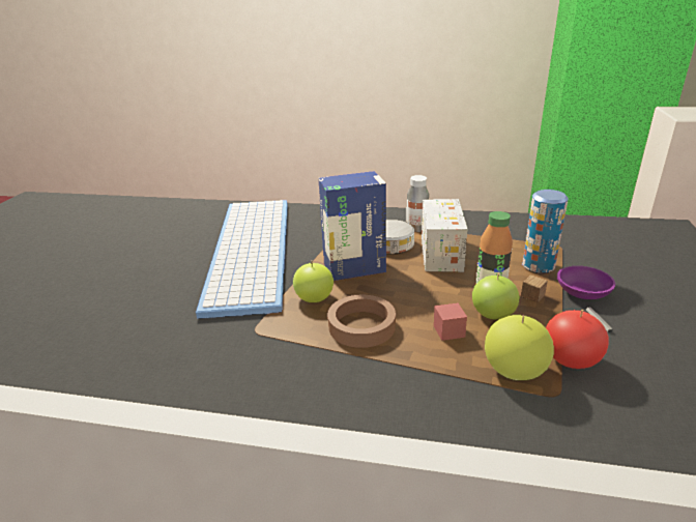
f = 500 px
Tell me the distance from the viewpoint to the bowl seen at (585, 282). In centimeters, please.
Answer: 82 cm
What depth would a depth sensor at the camera report for the spot at pixel (369, 196) (centimeters)?
Answer: 80 cm
What's the depth to the bottle seen at (495, 247) (centimeters)?
Answer: 75 cm
What distance is the spot at pixel (206, 252) from the camera at (centimeters)?
Answer: 97 cm
farther from camera: the block seen at (533, 288) than the spot at pixel (157, 276)? Return a boolean.
Answer: false
